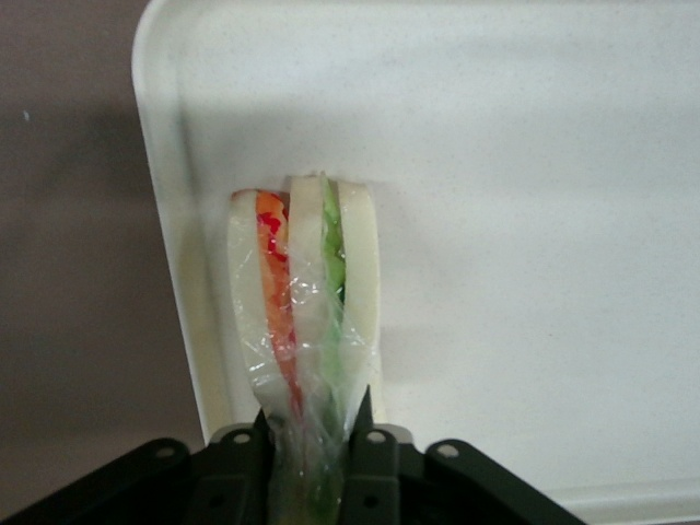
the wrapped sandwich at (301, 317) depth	13 cm
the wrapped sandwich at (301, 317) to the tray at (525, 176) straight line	11 cm
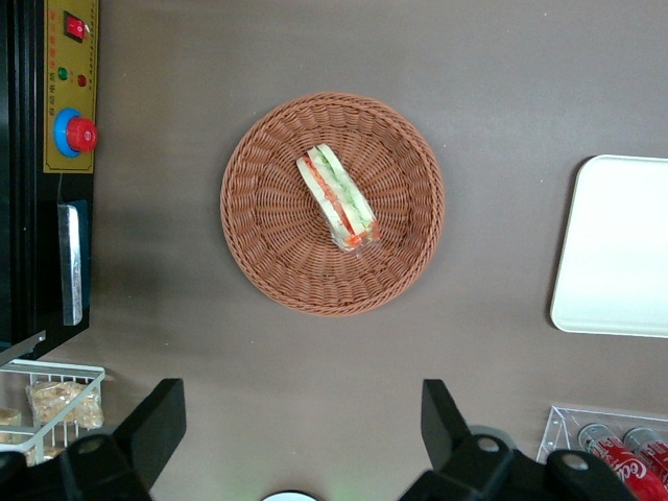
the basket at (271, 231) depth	58 cm
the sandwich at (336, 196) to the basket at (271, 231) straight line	13 cm
